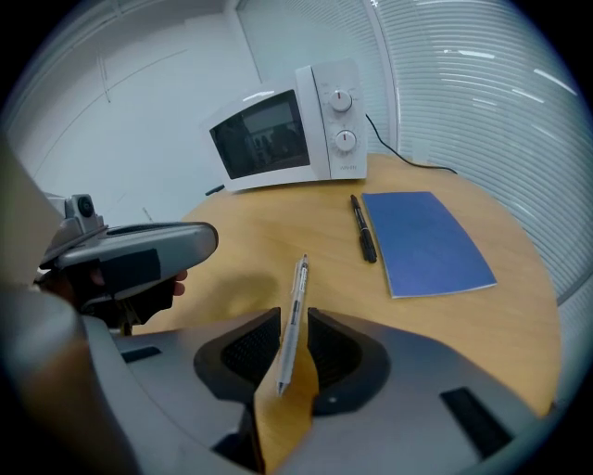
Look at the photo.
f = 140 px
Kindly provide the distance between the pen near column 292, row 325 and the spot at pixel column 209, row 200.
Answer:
22.5 in
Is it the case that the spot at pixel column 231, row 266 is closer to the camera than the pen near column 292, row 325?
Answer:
no
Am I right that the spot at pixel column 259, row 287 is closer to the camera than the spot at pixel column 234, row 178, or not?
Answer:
yes
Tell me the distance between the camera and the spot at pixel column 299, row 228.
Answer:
8.8 in
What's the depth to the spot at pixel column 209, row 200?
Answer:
19.9 in
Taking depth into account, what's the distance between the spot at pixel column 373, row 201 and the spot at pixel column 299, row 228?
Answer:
5.6 in
